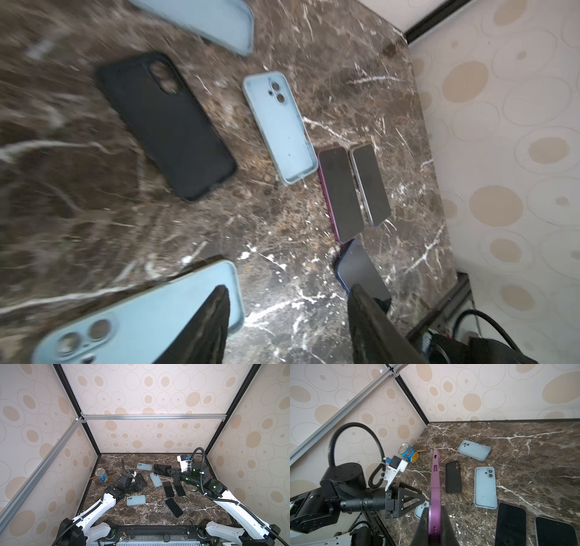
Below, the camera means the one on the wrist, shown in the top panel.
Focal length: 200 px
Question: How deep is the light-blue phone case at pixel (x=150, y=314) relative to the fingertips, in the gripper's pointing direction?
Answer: 2.2 inches

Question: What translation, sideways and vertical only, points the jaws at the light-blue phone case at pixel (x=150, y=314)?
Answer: Left 4.9 inches; down 3.9 inches

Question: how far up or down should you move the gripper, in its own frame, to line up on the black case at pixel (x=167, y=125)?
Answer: Up 1.6 inches

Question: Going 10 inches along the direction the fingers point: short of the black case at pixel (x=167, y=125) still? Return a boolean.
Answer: False

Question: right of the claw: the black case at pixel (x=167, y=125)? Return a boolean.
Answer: False

